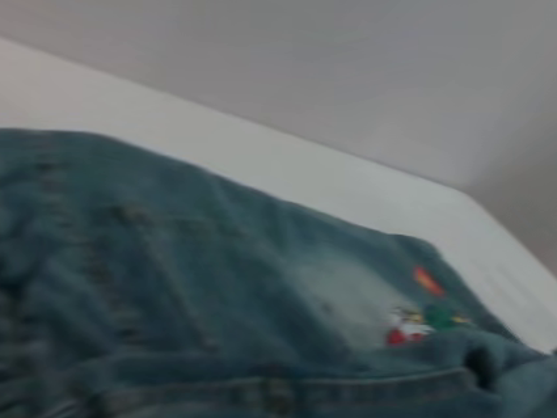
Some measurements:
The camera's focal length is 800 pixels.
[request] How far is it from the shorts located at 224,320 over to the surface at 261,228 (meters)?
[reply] ~0.125 m.
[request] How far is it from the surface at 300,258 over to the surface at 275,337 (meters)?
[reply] ~0.110 m.
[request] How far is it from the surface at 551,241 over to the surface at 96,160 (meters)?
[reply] ~1.008 m.
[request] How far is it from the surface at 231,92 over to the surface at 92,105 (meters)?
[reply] ~0.156 m.
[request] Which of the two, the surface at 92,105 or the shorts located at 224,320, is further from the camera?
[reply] The surface at 92,105.
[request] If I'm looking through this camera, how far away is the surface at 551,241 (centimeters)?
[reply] ~125.9 cm.
